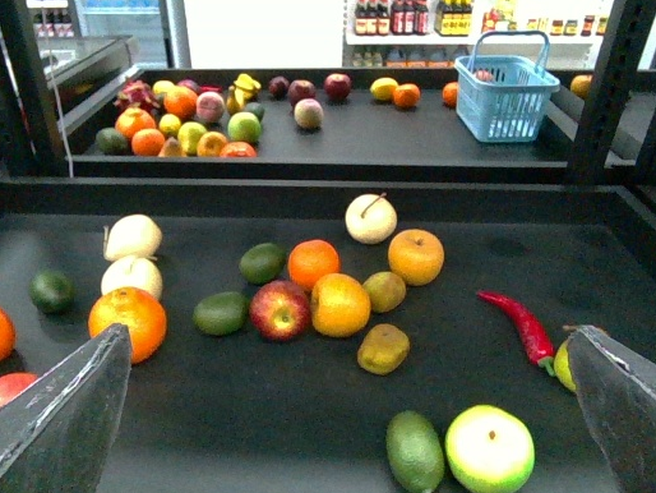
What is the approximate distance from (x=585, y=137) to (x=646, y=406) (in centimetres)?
103.2

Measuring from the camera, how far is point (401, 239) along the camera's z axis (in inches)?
32.25

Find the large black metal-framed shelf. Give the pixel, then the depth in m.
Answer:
(280, 429), 0.581 m

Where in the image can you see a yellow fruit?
(562, 364)

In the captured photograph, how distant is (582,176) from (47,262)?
1.016m

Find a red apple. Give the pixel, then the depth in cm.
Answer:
(280, 309), 66.8 cm

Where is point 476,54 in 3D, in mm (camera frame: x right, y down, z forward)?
(455, -590, 1557)

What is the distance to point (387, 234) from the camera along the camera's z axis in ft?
2.988

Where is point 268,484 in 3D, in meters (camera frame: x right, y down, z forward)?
(-0.061, 0.245, 0.527)

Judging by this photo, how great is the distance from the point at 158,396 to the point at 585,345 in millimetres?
598

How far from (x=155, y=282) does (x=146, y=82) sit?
124.5 cm

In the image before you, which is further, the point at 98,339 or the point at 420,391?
the point at 420,391

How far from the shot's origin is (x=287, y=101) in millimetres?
1671

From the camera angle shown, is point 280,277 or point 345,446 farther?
point 280,277

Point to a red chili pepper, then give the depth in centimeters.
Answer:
[520, 323], 72.2 centimeters

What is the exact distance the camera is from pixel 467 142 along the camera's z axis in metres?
1.395

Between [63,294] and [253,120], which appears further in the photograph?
[253,120]

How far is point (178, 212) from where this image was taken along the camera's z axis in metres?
0.979

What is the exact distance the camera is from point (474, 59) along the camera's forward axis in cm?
155.1

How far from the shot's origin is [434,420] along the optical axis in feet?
1.966

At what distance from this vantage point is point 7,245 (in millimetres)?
880

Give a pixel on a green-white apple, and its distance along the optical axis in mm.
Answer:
[492, 448], 504 mm

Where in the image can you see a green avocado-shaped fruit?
[415, 451]
